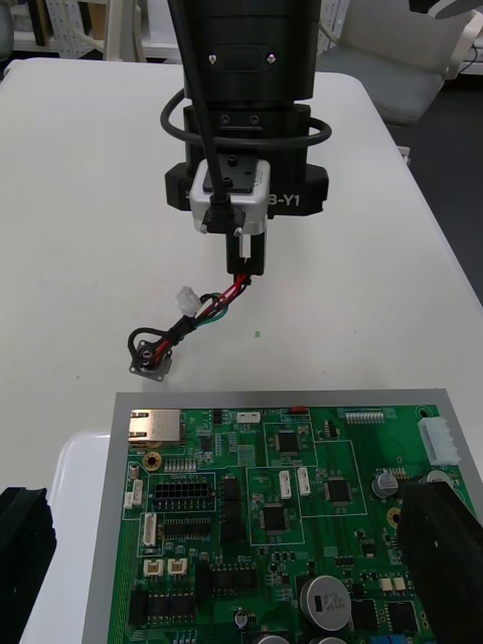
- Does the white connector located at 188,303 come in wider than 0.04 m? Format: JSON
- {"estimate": false}
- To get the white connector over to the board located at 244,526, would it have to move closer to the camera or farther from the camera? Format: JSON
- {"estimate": "closer"}
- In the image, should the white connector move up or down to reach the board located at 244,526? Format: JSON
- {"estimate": "down"}
